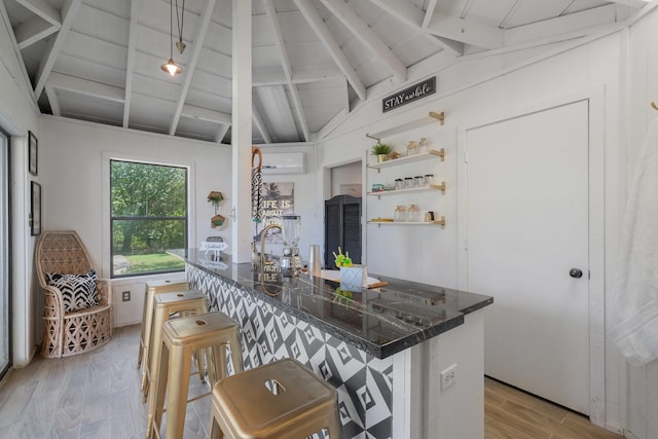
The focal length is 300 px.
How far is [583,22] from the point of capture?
6.62 ft

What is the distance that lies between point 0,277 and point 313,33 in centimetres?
361

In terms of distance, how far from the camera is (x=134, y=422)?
2.02 metres

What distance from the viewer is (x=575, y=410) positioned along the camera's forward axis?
2105 mm

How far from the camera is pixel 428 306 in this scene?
4.20ft

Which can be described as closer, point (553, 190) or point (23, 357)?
point (553, 190)

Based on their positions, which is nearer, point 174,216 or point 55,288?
point 55,288

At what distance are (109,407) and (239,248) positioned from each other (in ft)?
4.70

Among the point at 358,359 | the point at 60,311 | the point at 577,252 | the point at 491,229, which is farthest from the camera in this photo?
the point at 60,311

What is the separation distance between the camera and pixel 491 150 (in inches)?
98.7

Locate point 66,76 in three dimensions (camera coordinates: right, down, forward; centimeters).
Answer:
(-267, -145, 310)

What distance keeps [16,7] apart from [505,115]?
3.88m

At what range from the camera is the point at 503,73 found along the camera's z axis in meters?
2.43

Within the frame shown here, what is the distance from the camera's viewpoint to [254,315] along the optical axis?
76.6 inches

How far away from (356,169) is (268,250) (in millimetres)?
1855

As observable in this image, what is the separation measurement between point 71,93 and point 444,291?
168 inches

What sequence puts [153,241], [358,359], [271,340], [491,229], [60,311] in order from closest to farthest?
[358,359], [271,340], [491,229], [60,311], [153,241]

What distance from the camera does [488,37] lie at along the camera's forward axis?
240cm

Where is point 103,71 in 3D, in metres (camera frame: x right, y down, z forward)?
(-2.37, -1.55, 3.20)

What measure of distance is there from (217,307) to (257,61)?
264 cm

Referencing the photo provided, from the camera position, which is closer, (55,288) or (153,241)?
(55,288)

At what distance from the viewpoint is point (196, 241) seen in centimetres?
444

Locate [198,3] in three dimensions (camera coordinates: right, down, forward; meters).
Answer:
(-1.13, -1.88, 2.66)
